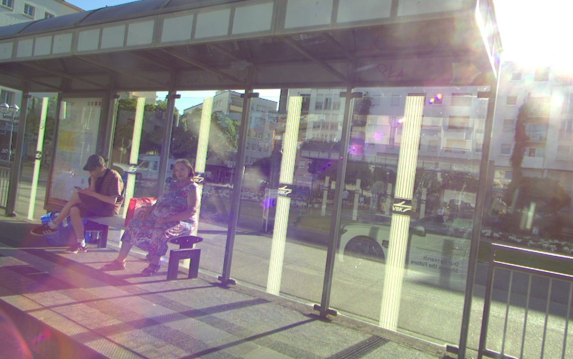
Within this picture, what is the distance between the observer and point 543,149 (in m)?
45.3

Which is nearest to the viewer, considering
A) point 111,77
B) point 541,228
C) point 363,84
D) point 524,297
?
point 363,84

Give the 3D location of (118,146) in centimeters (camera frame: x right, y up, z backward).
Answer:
(-256, 49, -620)

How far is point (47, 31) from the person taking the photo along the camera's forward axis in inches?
179

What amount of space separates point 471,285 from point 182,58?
6.90 metres

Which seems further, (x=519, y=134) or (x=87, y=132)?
(x=519, y=134)

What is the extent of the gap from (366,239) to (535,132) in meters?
48.3

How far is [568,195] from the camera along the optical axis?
4269 centimetres

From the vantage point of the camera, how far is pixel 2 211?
800cm

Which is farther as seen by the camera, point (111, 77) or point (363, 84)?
point (111, 77)

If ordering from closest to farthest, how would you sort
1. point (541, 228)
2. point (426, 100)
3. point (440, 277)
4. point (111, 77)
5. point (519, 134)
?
point (426, 100), point (111, 77), point (440, 277), point (541, 228), point (519, 134)

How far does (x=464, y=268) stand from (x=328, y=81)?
7.32 m

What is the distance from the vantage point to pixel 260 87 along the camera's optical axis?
4525mm

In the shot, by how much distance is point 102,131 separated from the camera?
6011 millimetres

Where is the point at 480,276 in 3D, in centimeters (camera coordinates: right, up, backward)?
(444, -212, -895)

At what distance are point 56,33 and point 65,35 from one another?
18 centimetres

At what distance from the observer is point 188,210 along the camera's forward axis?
4.66 meters

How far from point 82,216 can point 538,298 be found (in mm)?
7986

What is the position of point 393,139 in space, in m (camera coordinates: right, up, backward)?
(14.50, 5.16, -53.50)

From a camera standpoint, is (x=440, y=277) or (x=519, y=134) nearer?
(x=440, y=277)

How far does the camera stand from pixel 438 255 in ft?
36.1

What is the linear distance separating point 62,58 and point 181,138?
43376mm

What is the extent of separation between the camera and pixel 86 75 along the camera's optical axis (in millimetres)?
6488
